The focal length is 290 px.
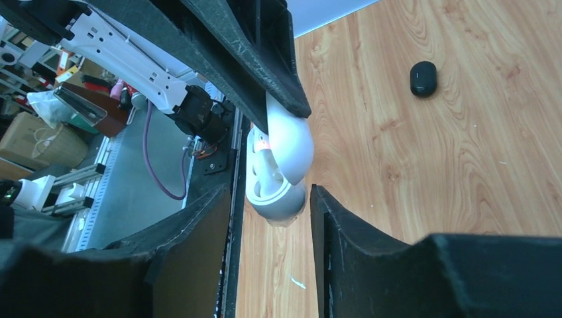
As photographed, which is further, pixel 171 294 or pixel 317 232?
pixel 317 232

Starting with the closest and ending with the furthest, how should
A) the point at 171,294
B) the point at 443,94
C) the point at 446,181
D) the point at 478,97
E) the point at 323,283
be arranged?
the point at 171,294 → the point at 323,283 → the point at 446,181 → the point at 478,97 → the point at 443,94

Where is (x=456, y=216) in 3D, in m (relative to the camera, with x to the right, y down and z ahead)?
(0.231, 0.077, 0.366)

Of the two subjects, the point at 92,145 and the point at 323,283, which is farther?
the point at 92,145

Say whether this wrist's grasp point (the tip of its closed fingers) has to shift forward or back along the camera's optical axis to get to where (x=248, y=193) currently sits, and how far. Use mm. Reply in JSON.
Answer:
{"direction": "back", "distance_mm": 23}

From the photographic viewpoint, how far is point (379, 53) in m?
0.550

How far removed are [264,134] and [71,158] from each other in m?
3.397

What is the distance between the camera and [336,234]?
0.081 m

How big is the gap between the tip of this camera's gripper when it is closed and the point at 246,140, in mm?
487

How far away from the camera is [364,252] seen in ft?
0.197

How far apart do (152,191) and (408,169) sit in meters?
0.591

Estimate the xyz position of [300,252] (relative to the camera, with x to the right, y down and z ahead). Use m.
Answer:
(0.036, 0.150, 0.450)

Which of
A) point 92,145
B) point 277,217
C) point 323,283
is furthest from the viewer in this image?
point 92,145

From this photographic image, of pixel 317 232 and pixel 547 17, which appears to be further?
pixel 547 17

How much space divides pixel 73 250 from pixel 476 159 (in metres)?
0.954

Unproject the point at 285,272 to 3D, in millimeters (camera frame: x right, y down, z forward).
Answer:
(12, 181, 446)

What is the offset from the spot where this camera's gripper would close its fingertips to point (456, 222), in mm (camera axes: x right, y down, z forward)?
(235, 66, 214)

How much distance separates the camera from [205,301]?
10.0 centimetres

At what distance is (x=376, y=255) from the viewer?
45 mm

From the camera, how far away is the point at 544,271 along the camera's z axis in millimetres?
31

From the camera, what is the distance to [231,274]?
0.494 meters

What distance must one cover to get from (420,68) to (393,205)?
230 millimetres

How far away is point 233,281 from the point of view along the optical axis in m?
0.487

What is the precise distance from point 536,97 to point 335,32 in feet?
1.302

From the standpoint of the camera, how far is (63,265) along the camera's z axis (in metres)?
0.040

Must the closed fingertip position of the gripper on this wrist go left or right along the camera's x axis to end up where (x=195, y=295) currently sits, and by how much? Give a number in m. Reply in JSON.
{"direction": "left", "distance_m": 0.020}

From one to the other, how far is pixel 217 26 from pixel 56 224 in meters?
1.047
